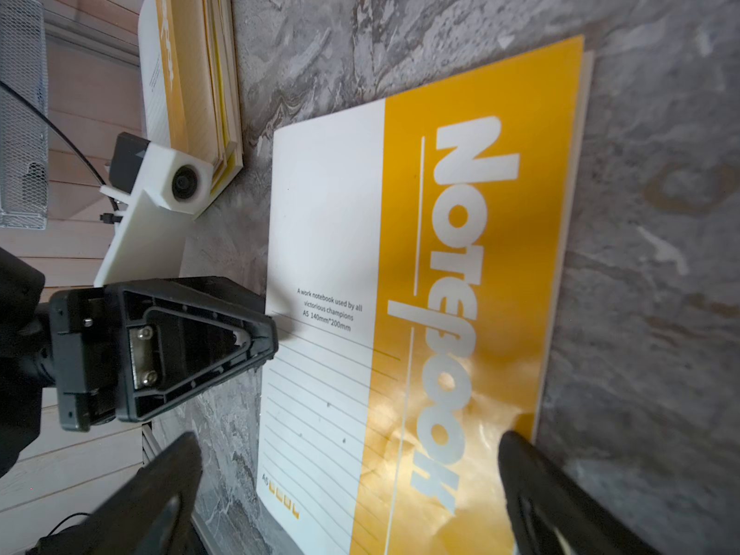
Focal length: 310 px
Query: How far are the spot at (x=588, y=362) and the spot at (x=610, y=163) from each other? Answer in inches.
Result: I get 1.9in.
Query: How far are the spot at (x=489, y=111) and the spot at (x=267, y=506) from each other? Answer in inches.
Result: I get 10.4in.
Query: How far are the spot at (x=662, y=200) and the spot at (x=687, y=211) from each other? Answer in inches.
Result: I get 0.2in.
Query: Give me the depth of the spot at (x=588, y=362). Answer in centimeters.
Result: Approximately 8.7cm.
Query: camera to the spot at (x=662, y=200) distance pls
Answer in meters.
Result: Roughly 0.076m from the viewpoint.
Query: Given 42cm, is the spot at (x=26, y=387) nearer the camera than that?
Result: yes
